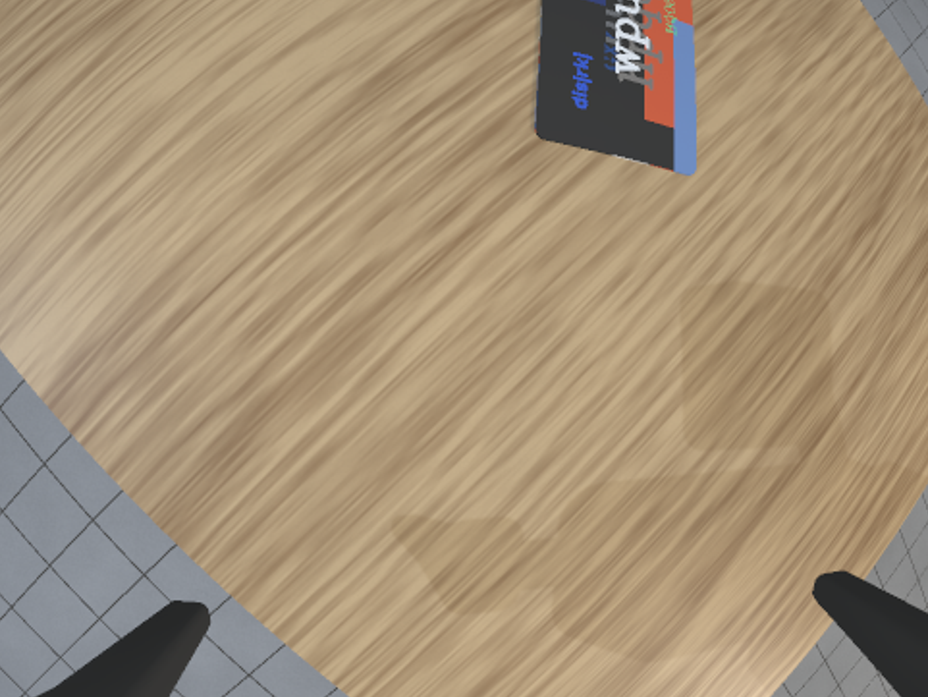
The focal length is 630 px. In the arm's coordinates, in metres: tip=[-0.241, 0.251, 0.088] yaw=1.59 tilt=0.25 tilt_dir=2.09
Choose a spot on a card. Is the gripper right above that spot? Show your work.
Card: at (618, 56)
Going straight down, the gripper lands at: (428, 500)
Error right in the image ≈ 0.062 m
Error up in the image ≈ 0.129 m
Image right, in the arm's axes = (cos(yaw), sin(yaw)) = (cos(1.59), sin(1.59)) = (-0.019, 1.000)
Image up, in the arm's axes = (-sin(yaw), cos(yaw)) = (-1.000, -0.019)
Move = error right × image right + error up × image up = 0.062 × (-0.019, 1.000) + 0.129 × (-1.000, -0.019) = (-0.130, 0.060) m
Target = tip + move = (-0.241, 0.251) + (-0.130, 0.060) = (-0.371, 0.311) m
Length of the move = √((-0.130)² + 0.060²) = 0.143 m
Lined up (within 0.02 m)? 0.143 ≥ 0.02, so no
